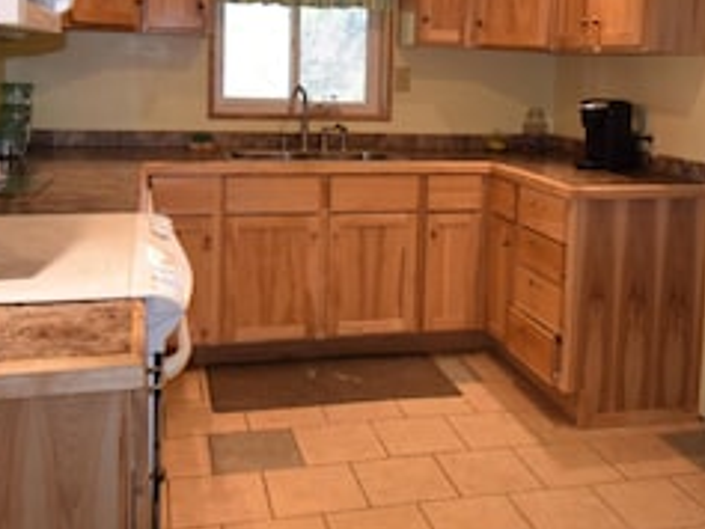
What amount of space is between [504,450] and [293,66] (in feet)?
7.29

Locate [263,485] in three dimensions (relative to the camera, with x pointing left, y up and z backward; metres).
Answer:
(0.29, -0.71, -2.94)

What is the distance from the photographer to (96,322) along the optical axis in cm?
145

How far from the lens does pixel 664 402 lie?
3.51 meters

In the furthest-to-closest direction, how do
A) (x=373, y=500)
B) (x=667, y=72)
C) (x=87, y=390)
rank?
(x=667, y=72)
(x=373, y=500)
(x=87, y=390)

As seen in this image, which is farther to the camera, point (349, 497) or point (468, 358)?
point (468, 358)

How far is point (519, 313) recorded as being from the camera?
3.78 m

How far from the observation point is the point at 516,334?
382cm

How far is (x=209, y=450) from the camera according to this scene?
3.17m

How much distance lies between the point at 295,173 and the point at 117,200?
1218 mm

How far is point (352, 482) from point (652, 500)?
3.26 feet

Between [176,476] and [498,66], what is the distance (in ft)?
9.01

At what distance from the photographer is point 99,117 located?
4136mm

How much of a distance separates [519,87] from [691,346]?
177cm

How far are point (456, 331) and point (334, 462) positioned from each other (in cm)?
124

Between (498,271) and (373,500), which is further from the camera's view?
(498,271)

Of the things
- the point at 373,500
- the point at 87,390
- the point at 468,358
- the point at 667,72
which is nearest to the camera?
the point at 87,390

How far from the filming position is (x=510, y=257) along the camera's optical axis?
12.8 ft

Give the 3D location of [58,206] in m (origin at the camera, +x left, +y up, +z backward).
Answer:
(0.88, 0.19, -2.57)

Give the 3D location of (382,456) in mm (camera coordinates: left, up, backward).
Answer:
(-114, -669, -3159)

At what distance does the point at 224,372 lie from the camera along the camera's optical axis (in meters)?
3.93

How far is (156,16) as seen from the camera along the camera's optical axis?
380 cm
